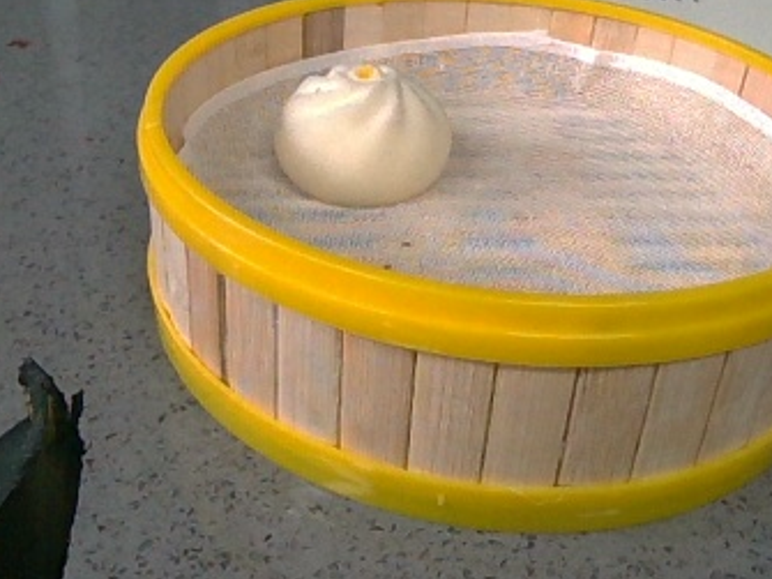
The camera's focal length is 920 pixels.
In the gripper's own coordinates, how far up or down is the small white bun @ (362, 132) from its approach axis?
4 cm down
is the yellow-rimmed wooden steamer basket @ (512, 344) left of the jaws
no
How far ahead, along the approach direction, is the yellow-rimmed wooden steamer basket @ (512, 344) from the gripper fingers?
about 8 cm
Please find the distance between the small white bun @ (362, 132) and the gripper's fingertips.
about 19 cm
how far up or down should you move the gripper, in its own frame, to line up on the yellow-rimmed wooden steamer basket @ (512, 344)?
5 cm down
